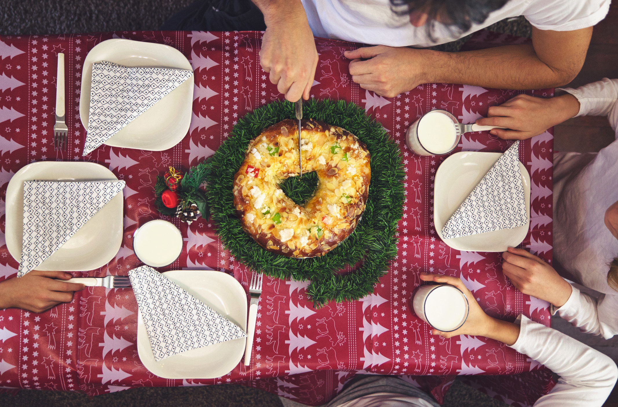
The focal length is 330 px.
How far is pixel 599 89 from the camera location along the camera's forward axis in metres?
1.05

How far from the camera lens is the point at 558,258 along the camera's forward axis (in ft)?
3.87

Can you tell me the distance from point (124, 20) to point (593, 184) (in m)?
2.10

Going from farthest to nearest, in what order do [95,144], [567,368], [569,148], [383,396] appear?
[569,148] > [383,396] > [567,368] > [95,144]

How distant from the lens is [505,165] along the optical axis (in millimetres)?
909

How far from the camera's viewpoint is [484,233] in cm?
93

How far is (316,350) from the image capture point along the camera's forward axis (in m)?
0.91

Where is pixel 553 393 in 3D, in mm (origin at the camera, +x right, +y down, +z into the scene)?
(737, 572, 983)

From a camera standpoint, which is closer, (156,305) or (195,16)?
(156,305)

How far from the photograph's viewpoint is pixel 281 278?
876 millimetres

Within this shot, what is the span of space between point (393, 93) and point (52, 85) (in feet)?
3.07

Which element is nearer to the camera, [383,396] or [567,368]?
[567,368]

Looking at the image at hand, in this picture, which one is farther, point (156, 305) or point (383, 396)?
point (383, 396)

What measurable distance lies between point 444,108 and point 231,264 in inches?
30.2

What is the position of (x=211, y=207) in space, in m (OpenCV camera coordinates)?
(-0.26, 0.01, 0.87)

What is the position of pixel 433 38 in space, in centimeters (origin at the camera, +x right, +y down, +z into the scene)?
(34, -45, 88)

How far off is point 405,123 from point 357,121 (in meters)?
0.16

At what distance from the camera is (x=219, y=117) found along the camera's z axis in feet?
3.04

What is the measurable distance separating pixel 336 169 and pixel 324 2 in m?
0.50

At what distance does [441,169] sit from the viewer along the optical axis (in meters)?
0.93

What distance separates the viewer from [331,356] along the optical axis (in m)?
0.91

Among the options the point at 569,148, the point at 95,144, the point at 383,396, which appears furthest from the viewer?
the point at 569,148

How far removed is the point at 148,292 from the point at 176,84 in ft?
1.80
